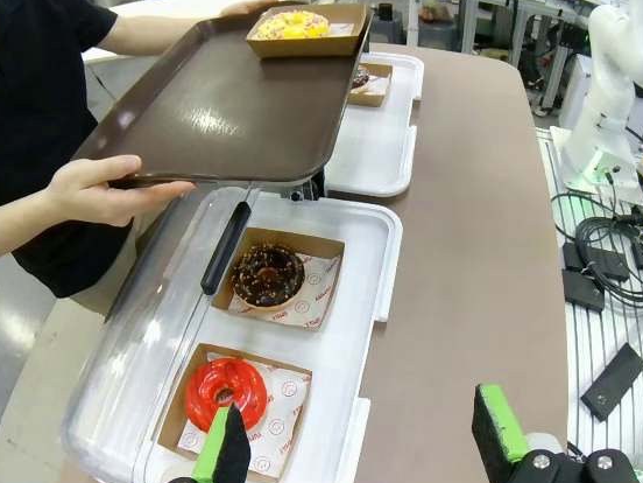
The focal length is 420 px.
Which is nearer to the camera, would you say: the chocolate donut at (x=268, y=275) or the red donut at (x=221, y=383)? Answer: the red donut
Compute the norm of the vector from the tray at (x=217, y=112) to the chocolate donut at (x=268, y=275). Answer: 8.3 in
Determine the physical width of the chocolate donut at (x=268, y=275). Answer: 3.5 in
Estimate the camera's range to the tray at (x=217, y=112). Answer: 17.4 in
